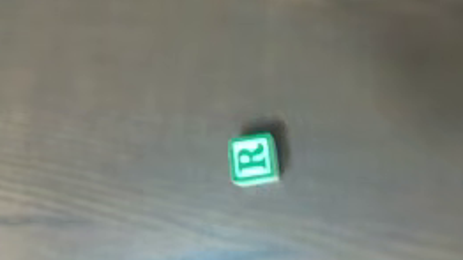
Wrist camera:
> Is the green-faced cube seen at (253,165)'s width under 2 cm?
No
